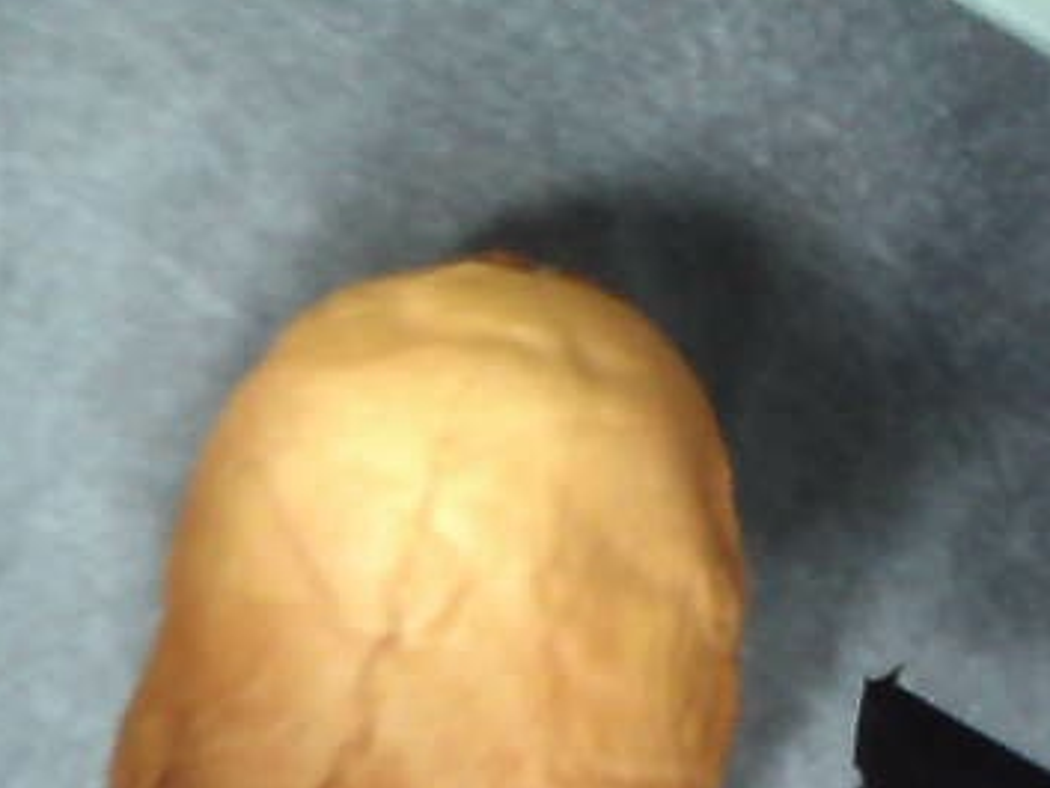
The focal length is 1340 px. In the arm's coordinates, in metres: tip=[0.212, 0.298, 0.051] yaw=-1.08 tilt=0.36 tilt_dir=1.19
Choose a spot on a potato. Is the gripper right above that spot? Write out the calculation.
Potato: pixel (426, 738)
Where the gripper would land: (397, 731)
Offset right in the image ≈ 0.006 m
Offset up in the image ≈ 0.006 m
Image right, in the arm's axes = (cos(yaw), sin(yaw)) = (cos(-1.08), sin(-1.08)) = (0.471, -0.882)
Image up, in the arm's axes = (-sin(yaw), cos(yaw)) = (0.882, 0.471)
Move = offset right × image right + offset up × image up = 0.006 × (0.471, -0.882) + 0.006 × (0.882, 0.471) = (0.008, -0.002) m
New position = tip + move = (0.212, 0.298) + (0.008, -0.002) = (0.220, 0.296) m
Length of the move = √(0.008² + (-0.002)²) = 0.008 m
Lined up (within 0.02 m)? 0.008 < 0.02, so yes
